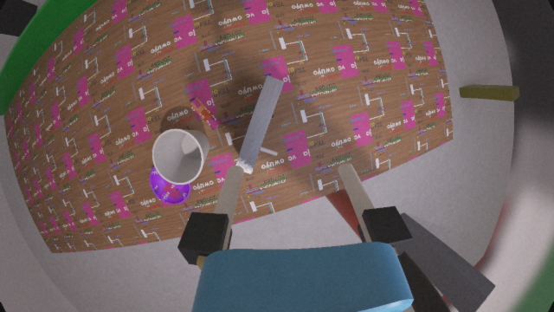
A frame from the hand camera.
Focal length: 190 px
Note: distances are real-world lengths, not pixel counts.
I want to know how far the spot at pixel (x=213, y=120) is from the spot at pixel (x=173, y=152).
9.7 centimetres
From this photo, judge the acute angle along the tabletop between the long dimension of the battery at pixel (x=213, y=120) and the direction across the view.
49°
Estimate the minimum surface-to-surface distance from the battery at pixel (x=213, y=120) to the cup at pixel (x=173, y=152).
2.0 centimetres
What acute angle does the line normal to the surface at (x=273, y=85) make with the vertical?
0°
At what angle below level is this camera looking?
75°
